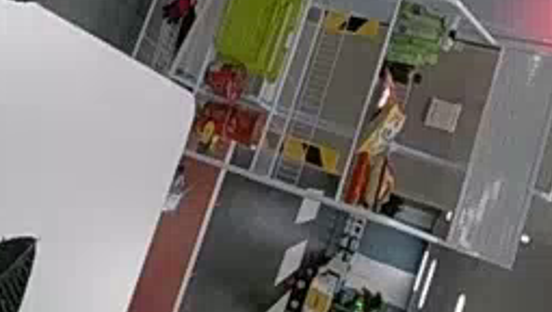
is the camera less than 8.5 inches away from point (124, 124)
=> nope
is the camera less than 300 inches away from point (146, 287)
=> yep
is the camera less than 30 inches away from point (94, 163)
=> yep
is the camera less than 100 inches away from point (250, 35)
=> yep
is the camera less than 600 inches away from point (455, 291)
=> yep
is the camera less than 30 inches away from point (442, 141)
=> nope
